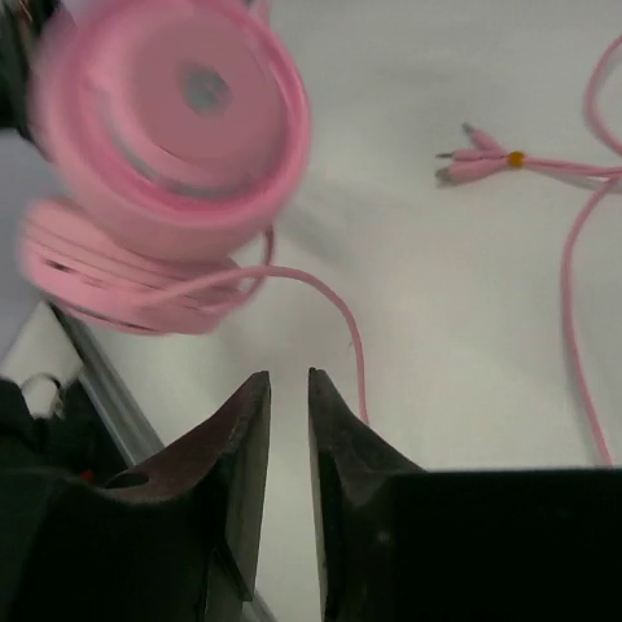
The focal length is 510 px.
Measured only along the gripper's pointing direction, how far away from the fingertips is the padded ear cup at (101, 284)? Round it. About 7 centimeters
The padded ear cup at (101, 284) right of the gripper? No
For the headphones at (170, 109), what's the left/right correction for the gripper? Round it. Left: 5 centimeters
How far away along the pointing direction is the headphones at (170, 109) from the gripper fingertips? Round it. About 11 centimeters
